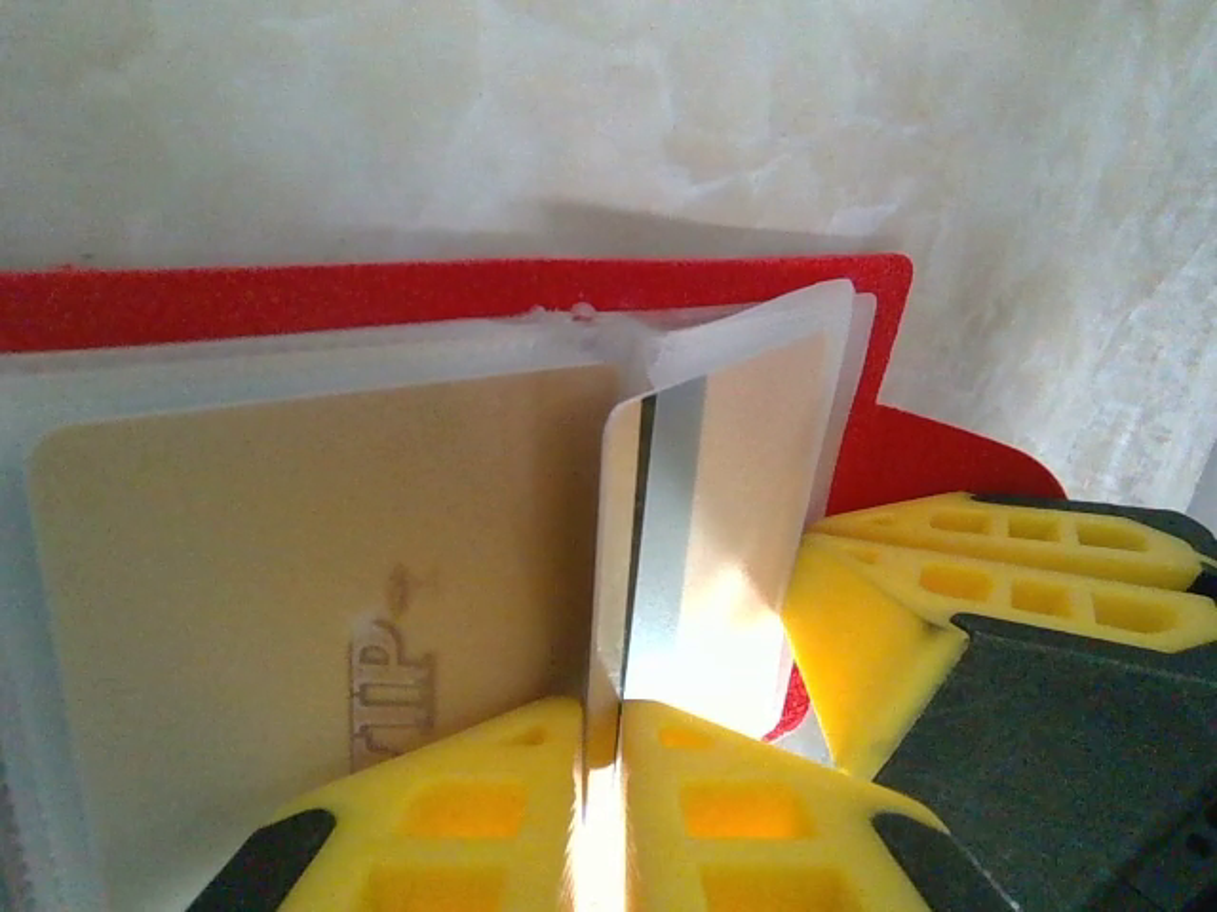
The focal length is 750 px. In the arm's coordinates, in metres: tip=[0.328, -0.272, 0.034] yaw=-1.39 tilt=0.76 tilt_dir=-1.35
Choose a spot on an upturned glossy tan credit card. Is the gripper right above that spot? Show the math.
Upturned glossy tan credit card: pixel (714, 515)
Going straight down, the gripper lands at: (568, 708)
Error right in the image ≈ 0.026 m
Error up in the image ≈ 0.020 m
Image right, in the arm's axes = (cos(yaw), sin(yaw)) = (cos(-1.39), sin(-1.39)) = (0.180, -0.984)
Image up, in the arm's axes = (-sin(yaw), cos(yaw)) = (0.984, 0.180)
Move = error right × image right + error up × image up = 0.026 × (0.180, -0.984) + 0.020 × (0.984, 0.180) = (0.024, -0.022) m
Target = tip + move = (0.328, -0.272) + (0.024, -0.022) = (0.352, -0.294) m
Distance to move = √(0.024² + (-0.022)²) = 0.033 m
Lined up (within 0.02 m)? 0.033 ≥ 0.02, so no
